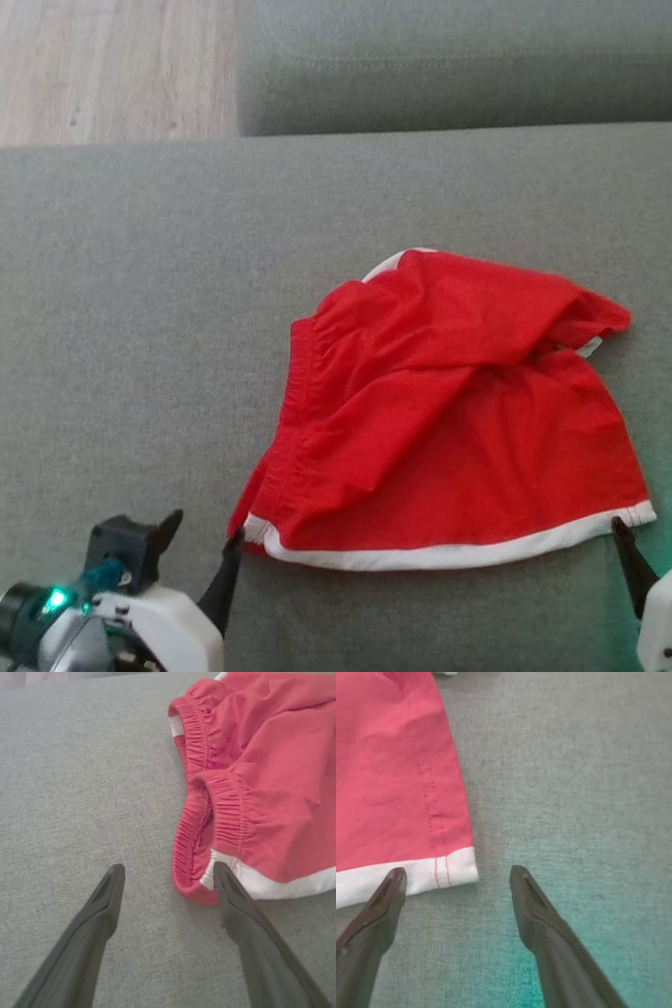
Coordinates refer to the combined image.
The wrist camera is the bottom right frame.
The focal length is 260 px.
At what distance from the camera does the surface at (451, 936) appear (centimetres)? Leave out the unit.
10.6
Is the camera closer to the surface at (589, 947) than to the surface at (539, 903)? Reply YES or NO.
NO
Calculate the distance from the surface at (477, 917) to the surface at (539, 903). Report lengths in centimetres. Leave out the unit.
3.3
Please report the distance between the lens and the surface at (483, 966). Report lengths in centimetres. Leave out the unit.
10.5
What's the length of the vector from the surface at (499, 939) to the surface at (344, 768) (centimetres)? Leave out the unit.
10.7
I want to know how far the surface at (477, 917) is from the camera. Report lengths in centimetres. Leave out the unit.
11.0
